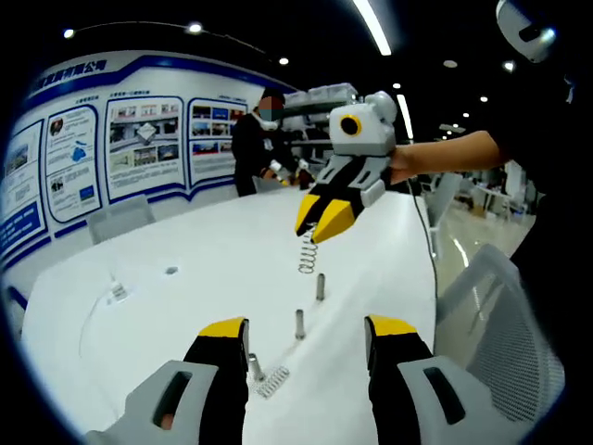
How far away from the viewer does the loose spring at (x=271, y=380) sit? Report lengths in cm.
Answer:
About 20.0 centimetres.
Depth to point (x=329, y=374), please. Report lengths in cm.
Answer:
About 21.3 centimetres.
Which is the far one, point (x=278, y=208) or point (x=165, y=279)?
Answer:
Point (x=278, y=208).
